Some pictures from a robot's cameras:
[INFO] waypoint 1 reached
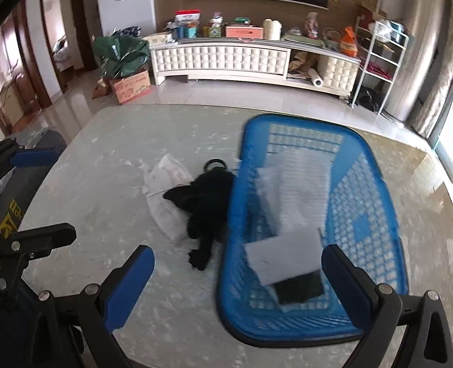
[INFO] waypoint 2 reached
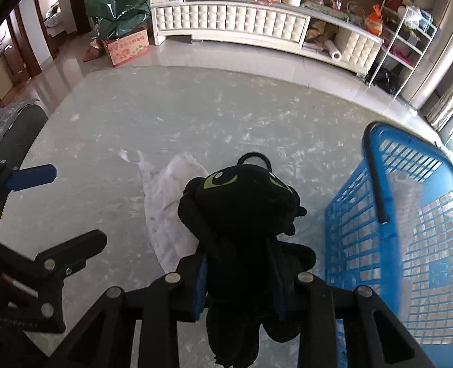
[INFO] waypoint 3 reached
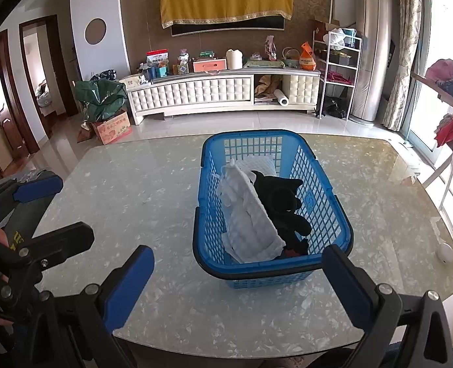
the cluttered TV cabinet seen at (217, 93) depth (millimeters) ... 1524
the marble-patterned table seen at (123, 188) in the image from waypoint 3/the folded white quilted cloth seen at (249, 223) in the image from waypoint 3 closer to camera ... folded white quilted cloth
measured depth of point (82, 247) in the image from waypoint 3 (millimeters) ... 101
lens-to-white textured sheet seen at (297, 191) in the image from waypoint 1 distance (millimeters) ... 258
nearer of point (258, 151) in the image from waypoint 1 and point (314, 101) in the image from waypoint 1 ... point (258, 151) in the image from waypoint 1
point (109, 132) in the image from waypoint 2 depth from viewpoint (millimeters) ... 290
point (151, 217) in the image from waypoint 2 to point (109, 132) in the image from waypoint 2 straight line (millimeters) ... 176
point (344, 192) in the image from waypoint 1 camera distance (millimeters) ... 265
